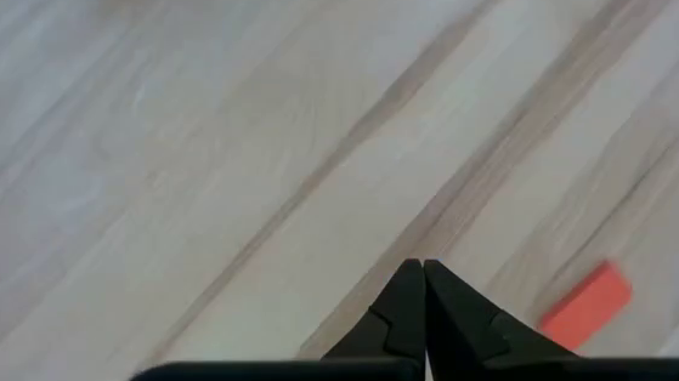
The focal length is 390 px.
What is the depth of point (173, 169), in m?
0.16
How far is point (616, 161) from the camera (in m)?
0.19
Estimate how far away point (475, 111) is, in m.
0.18
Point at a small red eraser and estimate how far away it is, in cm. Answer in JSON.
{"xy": [584, 311], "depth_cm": 18.3}
